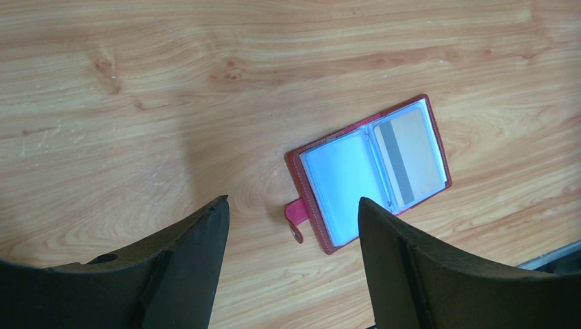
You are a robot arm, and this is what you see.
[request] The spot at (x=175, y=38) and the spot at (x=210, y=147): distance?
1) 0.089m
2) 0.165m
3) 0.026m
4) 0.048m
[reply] 1
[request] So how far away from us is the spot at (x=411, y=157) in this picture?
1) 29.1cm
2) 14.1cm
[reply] 1
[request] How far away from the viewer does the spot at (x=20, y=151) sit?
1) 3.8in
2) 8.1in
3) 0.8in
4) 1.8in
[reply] 2
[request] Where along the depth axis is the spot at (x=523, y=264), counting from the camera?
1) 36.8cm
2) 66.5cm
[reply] 1
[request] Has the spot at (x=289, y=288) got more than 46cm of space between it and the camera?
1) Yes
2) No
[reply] 2
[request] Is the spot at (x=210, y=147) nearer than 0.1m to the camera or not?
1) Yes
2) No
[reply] 2
